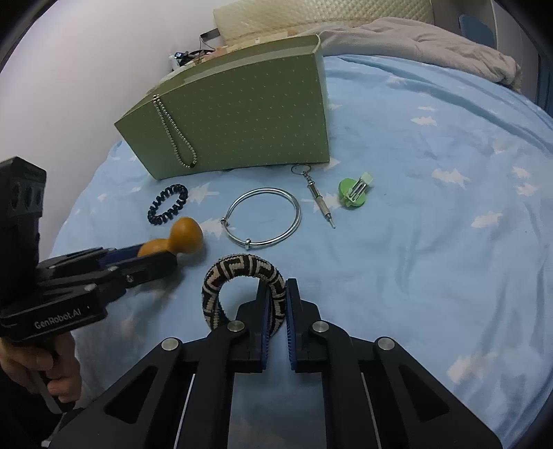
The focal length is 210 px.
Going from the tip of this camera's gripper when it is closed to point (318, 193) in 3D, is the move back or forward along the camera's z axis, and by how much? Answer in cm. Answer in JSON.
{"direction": "forward", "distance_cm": 4.3}

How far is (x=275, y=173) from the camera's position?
0.20 metres

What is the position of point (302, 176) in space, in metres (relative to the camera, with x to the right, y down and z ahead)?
(0.026, -0.050, 0.191)

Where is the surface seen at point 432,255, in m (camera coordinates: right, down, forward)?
(0.106, 0.017, 0.113)

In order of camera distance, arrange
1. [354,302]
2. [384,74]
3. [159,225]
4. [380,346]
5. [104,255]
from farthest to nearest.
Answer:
[384,74]
[159,225]
[104,255]
[354,302]
[380,346]

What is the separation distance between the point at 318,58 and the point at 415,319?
0.652ft

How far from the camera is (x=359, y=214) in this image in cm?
15.0

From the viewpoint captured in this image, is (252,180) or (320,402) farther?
(252,180)

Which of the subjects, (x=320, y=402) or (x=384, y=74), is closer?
(x=320, y=402)

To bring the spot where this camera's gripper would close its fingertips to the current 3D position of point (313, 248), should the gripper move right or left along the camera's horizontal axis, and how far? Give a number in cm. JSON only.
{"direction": "right", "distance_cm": 2.6}

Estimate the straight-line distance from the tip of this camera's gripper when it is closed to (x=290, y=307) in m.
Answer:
0.04

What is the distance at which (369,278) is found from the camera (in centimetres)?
11.9

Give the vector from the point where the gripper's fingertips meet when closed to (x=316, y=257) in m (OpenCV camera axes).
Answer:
(0.027, -0.019, 0.009)

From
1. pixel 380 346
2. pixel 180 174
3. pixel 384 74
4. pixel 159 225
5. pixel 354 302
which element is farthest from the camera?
pixel 384 74

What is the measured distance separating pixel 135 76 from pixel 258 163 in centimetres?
153.0

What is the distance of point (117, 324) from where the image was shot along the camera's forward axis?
14.4 cm

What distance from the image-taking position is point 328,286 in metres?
0.12

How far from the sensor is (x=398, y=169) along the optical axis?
0.17 metres

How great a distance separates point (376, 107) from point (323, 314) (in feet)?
0.91

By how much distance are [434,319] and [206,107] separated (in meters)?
0.24

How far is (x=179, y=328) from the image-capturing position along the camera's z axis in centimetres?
12.8

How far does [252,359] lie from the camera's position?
0.213ft

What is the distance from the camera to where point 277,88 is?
0.14 m

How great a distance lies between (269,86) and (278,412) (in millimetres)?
219

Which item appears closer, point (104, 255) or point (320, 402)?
point (320, 402)

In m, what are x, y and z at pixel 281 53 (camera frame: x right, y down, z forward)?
(0.011, -0.262, 0.231)

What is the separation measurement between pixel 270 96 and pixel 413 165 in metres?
0.14
